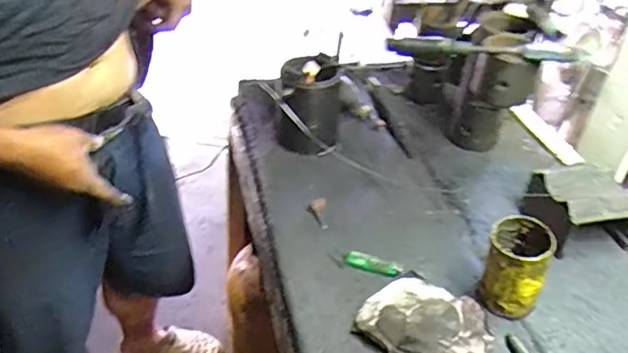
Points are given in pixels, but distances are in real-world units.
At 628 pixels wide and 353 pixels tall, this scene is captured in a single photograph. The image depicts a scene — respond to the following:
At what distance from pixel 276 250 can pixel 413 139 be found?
0.385 m

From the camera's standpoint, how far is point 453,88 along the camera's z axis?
1.121m

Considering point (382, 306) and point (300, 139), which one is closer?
point (382, 306)

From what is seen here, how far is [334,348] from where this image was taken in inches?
26.63

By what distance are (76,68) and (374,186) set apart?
47.7 centimetres

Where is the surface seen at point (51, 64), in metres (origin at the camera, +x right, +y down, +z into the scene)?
(-0.348, -0.148, 0.734)

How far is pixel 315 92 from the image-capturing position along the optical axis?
93.8 cm

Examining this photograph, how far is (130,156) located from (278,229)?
0.945 ft

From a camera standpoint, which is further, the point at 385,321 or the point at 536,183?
the point at 536,183

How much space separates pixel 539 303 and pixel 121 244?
70.3 centimetres

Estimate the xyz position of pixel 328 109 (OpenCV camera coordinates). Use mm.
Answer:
(26, -118, 966)

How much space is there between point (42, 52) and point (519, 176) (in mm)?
777

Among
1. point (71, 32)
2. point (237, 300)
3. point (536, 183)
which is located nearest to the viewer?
point (71, 32)

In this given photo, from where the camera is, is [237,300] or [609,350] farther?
[237,300]

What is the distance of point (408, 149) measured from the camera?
103.2 centimetres

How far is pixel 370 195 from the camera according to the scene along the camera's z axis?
883 mm

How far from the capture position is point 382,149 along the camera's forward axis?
1.040m

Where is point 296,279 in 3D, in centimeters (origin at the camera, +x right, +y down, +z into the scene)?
(-2.3, 13.9, 74.8)

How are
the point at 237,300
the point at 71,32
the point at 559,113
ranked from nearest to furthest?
the point at 71,32 < the point at 237,300 < the point at 559,113

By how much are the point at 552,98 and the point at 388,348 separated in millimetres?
1957

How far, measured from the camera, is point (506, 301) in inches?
27.68

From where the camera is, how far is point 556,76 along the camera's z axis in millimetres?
2310

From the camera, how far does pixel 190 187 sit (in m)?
2.242
